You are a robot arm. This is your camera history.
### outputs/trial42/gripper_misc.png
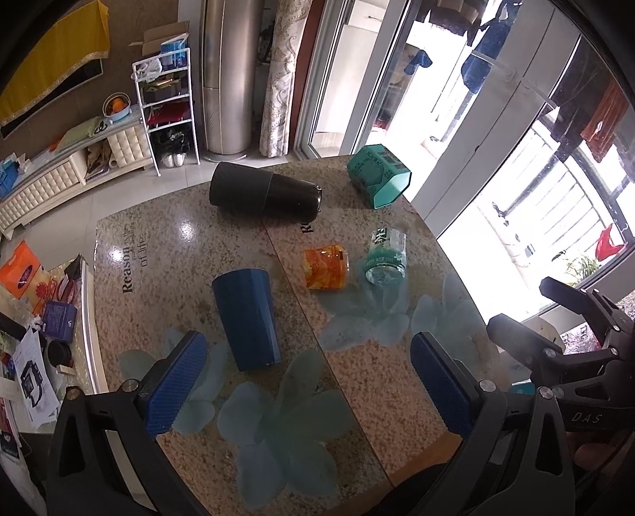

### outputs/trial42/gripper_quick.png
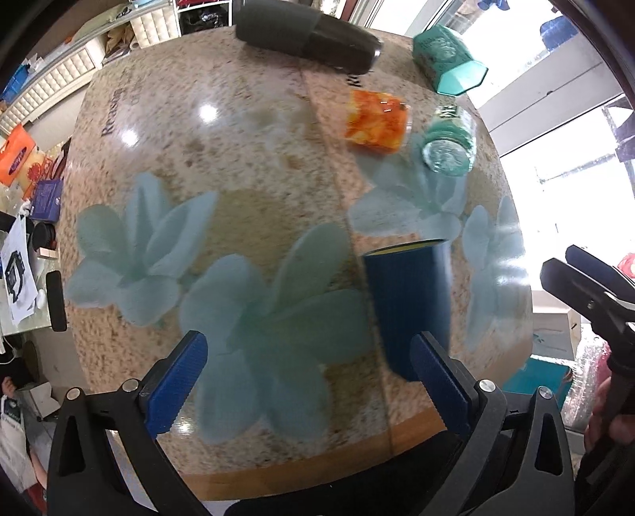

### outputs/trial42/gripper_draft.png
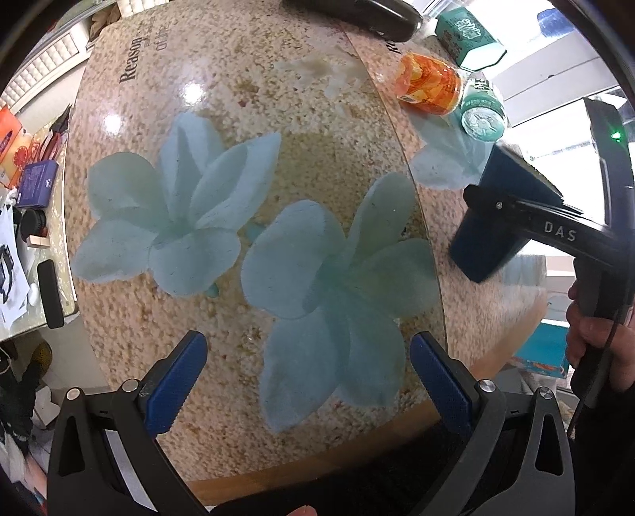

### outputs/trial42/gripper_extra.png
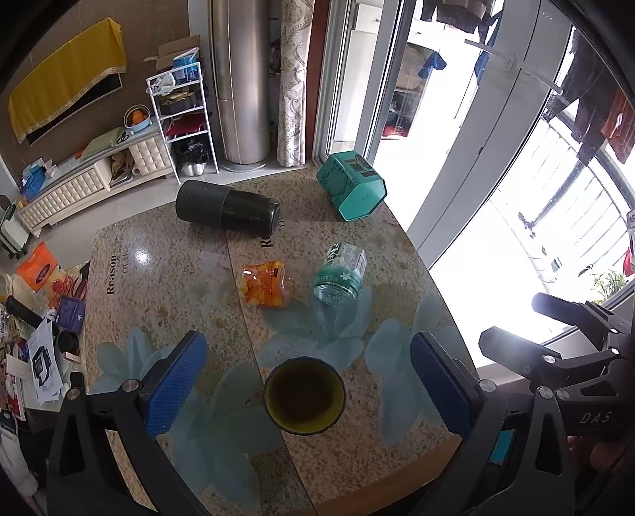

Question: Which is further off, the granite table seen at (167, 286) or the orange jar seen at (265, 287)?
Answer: granite table

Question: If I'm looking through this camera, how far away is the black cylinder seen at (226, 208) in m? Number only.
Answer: 0.366

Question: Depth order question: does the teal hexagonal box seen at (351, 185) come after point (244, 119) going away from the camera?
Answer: No

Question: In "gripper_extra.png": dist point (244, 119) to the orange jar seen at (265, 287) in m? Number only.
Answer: 1.442

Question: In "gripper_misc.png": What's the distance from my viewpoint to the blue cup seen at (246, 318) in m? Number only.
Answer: 0.266

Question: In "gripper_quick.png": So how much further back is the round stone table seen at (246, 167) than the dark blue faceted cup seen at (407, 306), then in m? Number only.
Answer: 0.036

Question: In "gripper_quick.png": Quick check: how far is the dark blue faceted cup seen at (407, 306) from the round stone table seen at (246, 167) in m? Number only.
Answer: 0.191

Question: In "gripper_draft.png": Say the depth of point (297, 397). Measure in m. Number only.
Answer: 0.183

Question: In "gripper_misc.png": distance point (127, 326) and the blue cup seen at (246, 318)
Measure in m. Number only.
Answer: 0.203

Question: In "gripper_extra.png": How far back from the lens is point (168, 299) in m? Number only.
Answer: 0.347

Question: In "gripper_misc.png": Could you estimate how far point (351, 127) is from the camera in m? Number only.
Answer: 1.053

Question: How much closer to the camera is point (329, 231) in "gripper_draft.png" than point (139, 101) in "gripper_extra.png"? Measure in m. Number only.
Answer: 0.943

